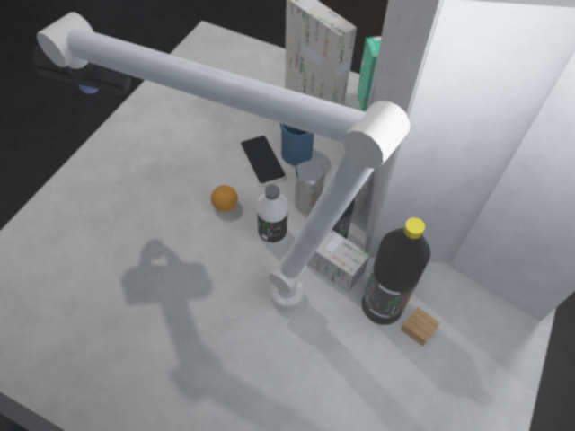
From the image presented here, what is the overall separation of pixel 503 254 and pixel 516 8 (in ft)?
1.71

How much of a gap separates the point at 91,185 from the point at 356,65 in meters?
1.54

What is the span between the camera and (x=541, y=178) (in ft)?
2.73

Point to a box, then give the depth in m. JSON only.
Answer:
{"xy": [340, 260], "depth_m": 1.063}

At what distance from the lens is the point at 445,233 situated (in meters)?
1.06

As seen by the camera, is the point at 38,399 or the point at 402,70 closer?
the point at 402,70

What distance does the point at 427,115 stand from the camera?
2.595 feet

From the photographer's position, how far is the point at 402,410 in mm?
977

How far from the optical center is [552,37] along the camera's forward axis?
662 mm

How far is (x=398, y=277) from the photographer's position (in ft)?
2.94

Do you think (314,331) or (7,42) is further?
(7,42)

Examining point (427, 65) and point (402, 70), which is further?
point (402, 70)

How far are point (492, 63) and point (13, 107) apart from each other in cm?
211.6

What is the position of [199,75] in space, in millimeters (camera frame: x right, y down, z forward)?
(-109, -174, 646)

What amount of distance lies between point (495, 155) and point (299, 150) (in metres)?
0.51

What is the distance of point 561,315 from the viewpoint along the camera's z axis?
173.8 centimetres

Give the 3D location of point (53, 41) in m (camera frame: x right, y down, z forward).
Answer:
(-0.317, -0.236, 0.705)

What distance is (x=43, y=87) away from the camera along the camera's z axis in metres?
2.29
